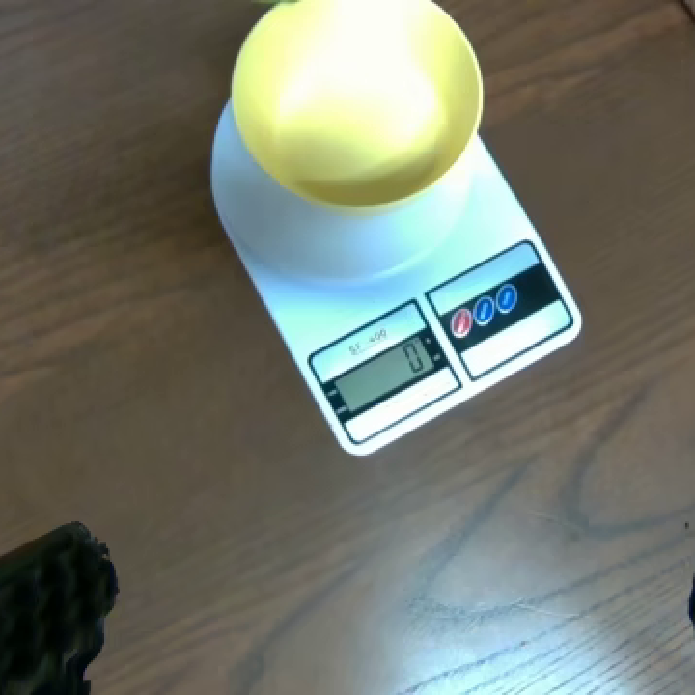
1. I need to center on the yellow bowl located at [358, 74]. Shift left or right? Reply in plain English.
To line up with the yellow bowl located at [358, 74], the gripper must shift left.
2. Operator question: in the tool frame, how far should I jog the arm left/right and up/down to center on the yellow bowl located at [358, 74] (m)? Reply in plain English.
The alignment correction needed for the yellow bowl located at [358, 74] in the gripper frame is 0.027 m to the left and 0.056 m up.
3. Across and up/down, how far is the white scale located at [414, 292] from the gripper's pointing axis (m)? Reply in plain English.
The sideways and vertical offset from the gripper's axis to the white scale located at [414, 292] is 0.003 m to the right and 0.052 m down.
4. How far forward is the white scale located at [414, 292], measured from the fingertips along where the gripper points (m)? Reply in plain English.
The gripper's remaining advance to be level with the white scale located at [414, 292] is 0.252 m.
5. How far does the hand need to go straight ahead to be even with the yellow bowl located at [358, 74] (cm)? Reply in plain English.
The yellow bowl located at [358, 74] lies ahead of the gripper tips, along the gripper axis, by 29.8 cm.
